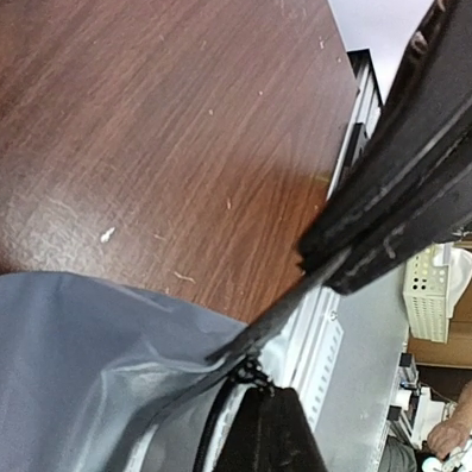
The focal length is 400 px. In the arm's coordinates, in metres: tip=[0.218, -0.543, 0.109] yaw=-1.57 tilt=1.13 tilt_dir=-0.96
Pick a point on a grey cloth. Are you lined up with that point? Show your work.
Grey cloth: at (42, 377)
Where the gripper would land if it went straight down: (63, 341)
Offset right in the image ~ -0.041 m
Offset up in the image ~ 0.008 m (measured parallel to the ground, though from here the point appears below the landing spot)
Image right, in the arm's axes = (cos(yaw), sin(yaw)) = (cos(-1.57), sin(-1.57)) = (0.001, -1.000)
Image up, in the arm's axes = (-sin(yaw), cos(yaw)) = (1.000, 0.001)
Move = offset right * image right + offset up * image up = -0.041 * (0.001, -1.000) + 0.008 * (1.000, 0.001) = (0.008, 0.041) m
Target = tip + move = (0.218, -0.543) + (0.008, 0.041) = (0.226, -0.502) m
Distance to move = sqrt(0.008**2 + 0.041**2) = 0.042 m
Lined up (within 0.02 m)? 0.042 >= 0.02, so no
